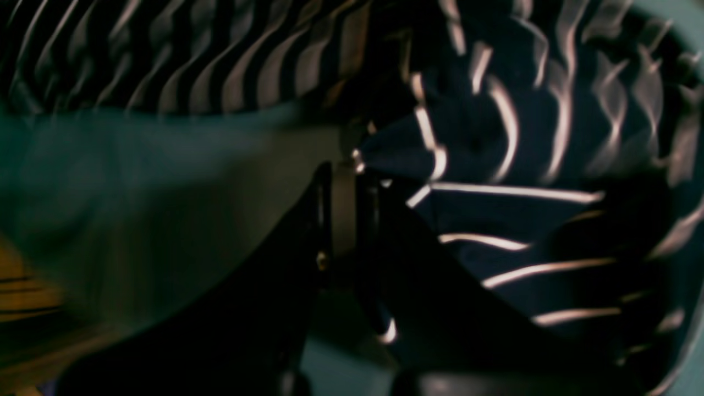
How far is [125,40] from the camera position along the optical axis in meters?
0.20

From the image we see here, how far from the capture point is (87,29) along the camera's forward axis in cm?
19.8
